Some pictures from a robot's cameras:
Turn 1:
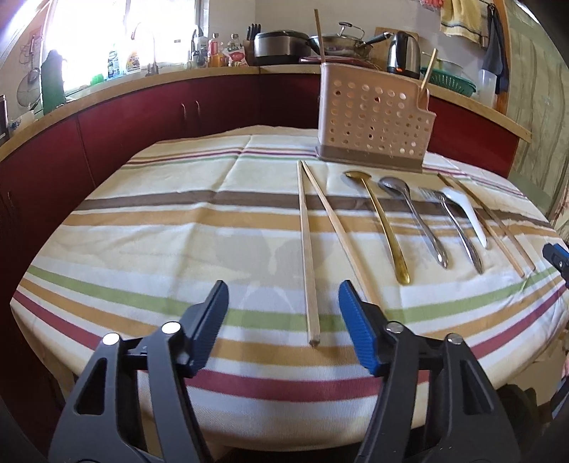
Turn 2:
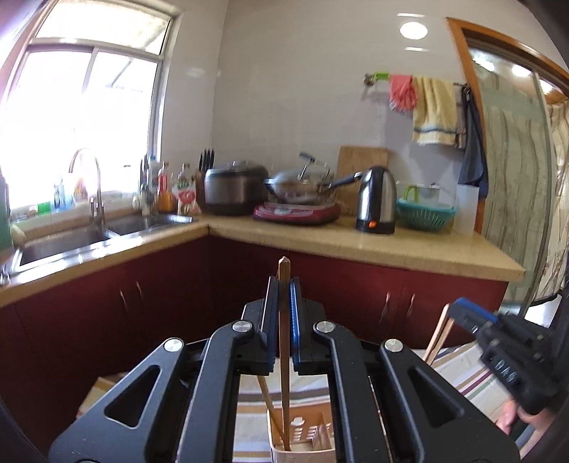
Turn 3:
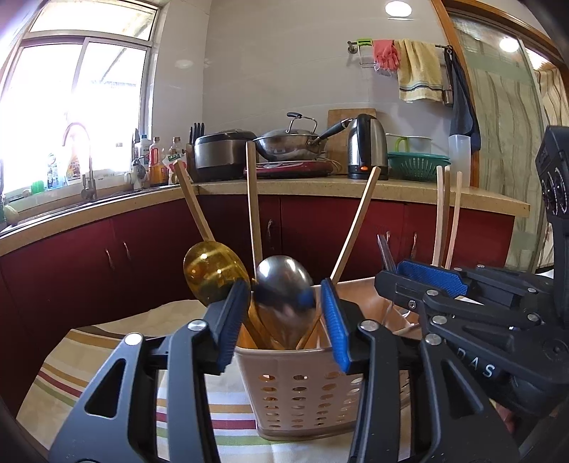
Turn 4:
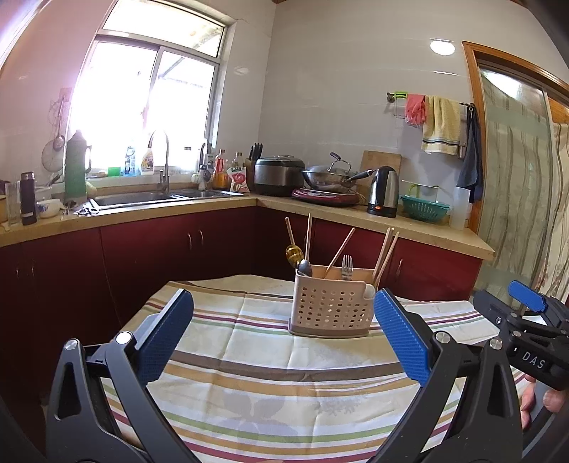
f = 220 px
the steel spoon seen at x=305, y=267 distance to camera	0.403 meters
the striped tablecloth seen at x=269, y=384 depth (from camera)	0.296 meters
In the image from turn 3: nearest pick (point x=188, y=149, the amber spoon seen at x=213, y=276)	the amber spoon seen at x=213, y=276
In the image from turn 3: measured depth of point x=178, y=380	0.045 meters
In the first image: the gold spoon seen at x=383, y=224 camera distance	0.180 meters
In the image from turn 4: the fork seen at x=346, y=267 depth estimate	0.450 meters
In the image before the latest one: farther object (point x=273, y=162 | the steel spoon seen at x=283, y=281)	point x=273, y=162
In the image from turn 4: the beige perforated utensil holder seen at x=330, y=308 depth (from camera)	0.407 meters
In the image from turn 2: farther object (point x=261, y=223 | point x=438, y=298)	point x=261, y=223
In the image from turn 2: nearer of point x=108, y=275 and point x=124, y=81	point x=108, y=275
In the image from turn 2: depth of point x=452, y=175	0.817 meters
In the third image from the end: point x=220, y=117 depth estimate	1.399 meters
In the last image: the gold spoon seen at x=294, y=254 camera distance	0.437 meters
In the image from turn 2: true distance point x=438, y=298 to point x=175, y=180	1.234 meters
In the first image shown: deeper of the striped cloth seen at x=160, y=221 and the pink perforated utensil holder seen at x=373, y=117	the pink perforated utensil holder
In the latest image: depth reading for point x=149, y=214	0.661 meters
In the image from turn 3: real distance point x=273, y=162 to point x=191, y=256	0.746 meters
